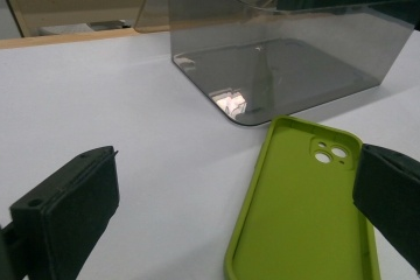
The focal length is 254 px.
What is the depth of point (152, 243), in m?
0.143
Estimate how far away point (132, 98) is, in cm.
25.1
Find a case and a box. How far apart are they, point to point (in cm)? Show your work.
Case: at (306, 210), depth ≈ 16.6 cm
Box: at (288, 57), depth ≈ 19.9 cm
Offset in the image plane ≈ 11.1 cm
Depth offset = 19.9 − 16.6 = 3.3 cm
Total distance = √(offset in the image plane² + depth offset²) = √(11.1² + 3.3²) = 11.6 cm
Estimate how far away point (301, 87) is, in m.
0.231
